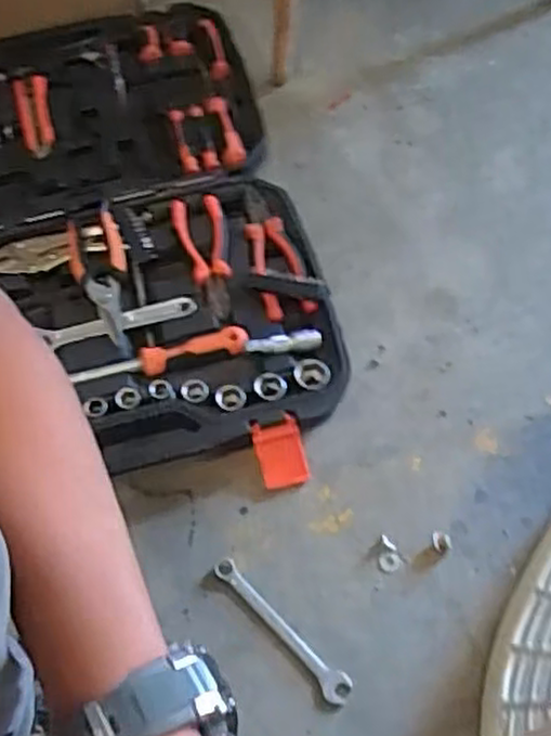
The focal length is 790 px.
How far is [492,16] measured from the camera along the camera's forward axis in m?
1.09

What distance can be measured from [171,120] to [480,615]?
0.65 meters

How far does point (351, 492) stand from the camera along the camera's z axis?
74.2 centimetres

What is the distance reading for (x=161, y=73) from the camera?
1.00 metres

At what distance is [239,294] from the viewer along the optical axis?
805 mm

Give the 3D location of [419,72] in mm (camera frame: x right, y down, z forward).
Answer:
(182, -373, 988)

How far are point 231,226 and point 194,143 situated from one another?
14.3 centimetres

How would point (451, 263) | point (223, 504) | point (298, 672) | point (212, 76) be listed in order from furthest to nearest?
point (212, 76), point (451, 263), point (223, 504), point (298, 672)

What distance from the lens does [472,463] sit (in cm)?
75.0

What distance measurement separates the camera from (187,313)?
2.650 ft

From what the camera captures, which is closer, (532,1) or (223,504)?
(223,504)

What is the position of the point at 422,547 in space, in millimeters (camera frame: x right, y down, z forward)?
(132, 162, 709)

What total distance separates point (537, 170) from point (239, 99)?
0.36m

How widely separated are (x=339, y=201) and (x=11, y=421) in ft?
2.04

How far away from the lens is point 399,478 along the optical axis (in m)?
0.75

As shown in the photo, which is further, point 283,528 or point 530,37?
point 530,37

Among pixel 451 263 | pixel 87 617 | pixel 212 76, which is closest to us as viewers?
pixel 87 617

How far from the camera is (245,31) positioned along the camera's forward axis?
114.2 centimetres

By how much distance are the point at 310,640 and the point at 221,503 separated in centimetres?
15.0

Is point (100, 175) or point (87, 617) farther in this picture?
point (100, 175)

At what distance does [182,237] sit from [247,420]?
9.20 inches

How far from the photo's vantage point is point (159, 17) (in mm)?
1028

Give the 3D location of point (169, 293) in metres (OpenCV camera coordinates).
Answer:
(-0.112, -0.079, 0.824)
